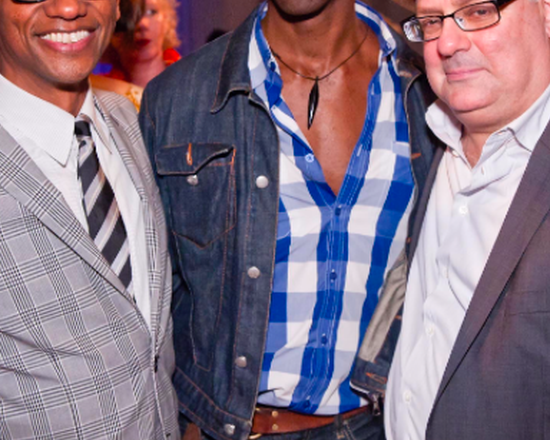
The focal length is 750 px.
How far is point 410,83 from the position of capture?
6.72 feet

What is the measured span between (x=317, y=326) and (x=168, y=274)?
0.41 m

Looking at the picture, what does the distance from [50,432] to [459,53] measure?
3.68 feet

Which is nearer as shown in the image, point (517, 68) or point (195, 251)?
point (517, 68)

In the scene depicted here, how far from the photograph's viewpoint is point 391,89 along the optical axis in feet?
6.87

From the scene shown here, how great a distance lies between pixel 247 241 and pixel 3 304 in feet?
2.14

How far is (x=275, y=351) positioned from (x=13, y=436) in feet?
2.28

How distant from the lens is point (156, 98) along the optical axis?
213 centimetres

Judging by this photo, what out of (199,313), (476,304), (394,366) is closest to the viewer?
(476,304)

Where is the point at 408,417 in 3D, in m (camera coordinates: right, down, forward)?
(0.29, 0.43, 1.66)

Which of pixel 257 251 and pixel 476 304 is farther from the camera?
pixel 257 251

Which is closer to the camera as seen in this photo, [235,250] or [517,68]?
[517,68]

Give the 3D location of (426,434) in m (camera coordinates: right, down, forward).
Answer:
(0.30, 0.43, 1.55)

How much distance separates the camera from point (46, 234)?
1554mm

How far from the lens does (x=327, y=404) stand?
1974mm

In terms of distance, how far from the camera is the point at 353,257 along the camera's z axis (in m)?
1.96

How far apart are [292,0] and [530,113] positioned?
0.79 meters

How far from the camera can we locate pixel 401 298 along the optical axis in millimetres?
1925

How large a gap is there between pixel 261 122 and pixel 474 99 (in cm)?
67

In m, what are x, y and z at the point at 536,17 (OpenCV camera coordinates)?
(0.54, -0.42, 1.52)

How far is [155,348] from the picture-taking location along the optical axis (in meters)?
1.72

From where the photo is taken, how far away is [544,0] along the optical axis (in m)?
1.53

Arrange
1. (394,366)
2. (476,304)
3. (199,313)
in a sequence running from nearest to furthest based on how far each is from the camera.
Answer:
(476,304), (394,366), (199,313)
